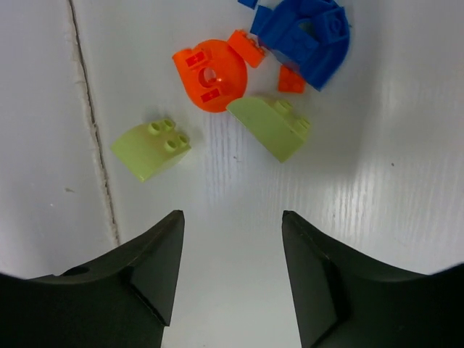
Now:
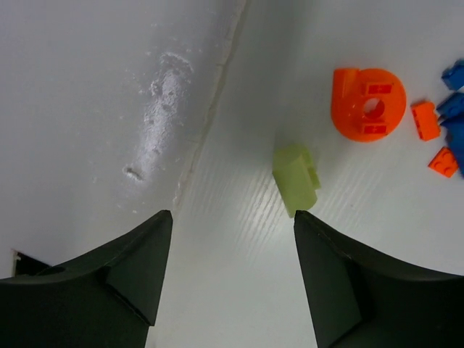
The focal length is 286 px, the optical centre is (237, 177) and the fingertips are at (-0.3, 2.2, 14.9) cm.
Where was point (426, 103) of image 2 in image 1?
[235, 33]
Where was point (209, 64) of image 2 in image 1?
[68, 84]
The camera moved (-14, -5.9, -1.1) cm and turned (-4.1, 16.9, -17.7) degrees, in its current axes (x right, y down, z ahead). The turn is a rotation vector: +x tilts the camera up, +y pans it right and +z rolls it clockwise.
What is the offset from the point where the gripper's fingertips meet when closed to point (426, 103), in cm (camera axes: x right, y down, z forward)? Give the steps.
In image 1: (235, 33)
Lens distortion: small
Without the rotation = (235, 33) rotated by (4.1, -16.9, 17.7) degrees = (199, -4)
Disparity in x = 199 - 426 = -227 px
Pixels from centre = 199 - 237 = -38 px
Depth = (focal length · move right - pixels from centre · move ahead) / disparity = (286 · (-14) - (-38) · (-1.1)) / (-227) = (-4004 - 41.8) / (-227) = -4045.8 / (-227) = 17.8 cm
Right of the camera ≈ 11.9 cm
Down from the camera ≈ -4.7 cm
Offset = (right, down, depth) - fingertips = (11.9, -4.7, 17.8) - (-0.3, 2.2, 14.9) = (12.2, -6.9, 2.9) cm
Would closing now pinch that exact spot? no
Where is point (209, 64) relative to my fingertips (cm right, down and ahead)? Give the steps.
In image 1: (68, 84)
Lens distortion: small
Without the rotation = (68, 84) rotated by (4.1, -16.9, 17.7) degrees = (-27, -43)
Disparity in x = -27 - 209 = -236 px
Pixels from centre = -27 - 237 = -264 px
Depth = (focal length · move right - pixels from centre · move ahead) / disparity = (286 · (-14) - (-264) · (-1.1)) / (-236) = (-4004 - 290.4) / (-236) = -4294.4 / (-236) = 18.2 cm
Right of the camera = (x - centre x) · depth / focal length = (209 - 237) · 18.2 / 286 = -1.8 cm
Down from the camera = (y - centre y) · depth / focal length = (64 - 177) · 18.2 / 286 = -7.2 cm
Offset = (right, down, depth) - fingertips = (-1.8, -7.2, 18.2) - (-0.3, 2.2, 14.9) = (-1.5, -9.4, 3.3) cm
Would closing now pinch that exact spot? no
